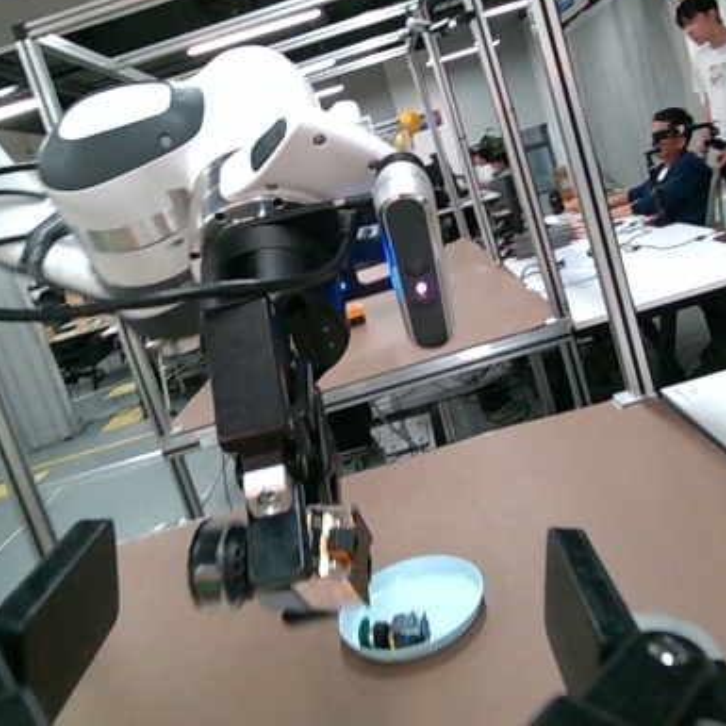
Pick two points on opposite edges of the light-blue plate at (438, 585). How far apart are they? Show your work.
Real size ≈ 18.2 cm
Edges: (340, 633), (483, 585)
Size in the image = √((483 - 340)² + (633 - 585)²) = 151 px
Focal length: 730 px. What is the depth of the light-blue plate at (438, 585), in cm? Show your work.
Distance from the camera = focal length × real size / size in the image = 730 × 18.2 / 151 = 88.0 cm
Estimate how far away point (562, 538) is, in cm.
13.9
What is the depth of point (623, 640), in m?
0.111
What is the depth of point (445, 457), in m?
1.348
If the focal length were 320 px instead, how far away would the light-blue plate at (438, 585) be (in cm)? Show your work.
Distance from the camera = focal length × real size / size in the image = 320 × 18.2 / 151 = 38.6 cm
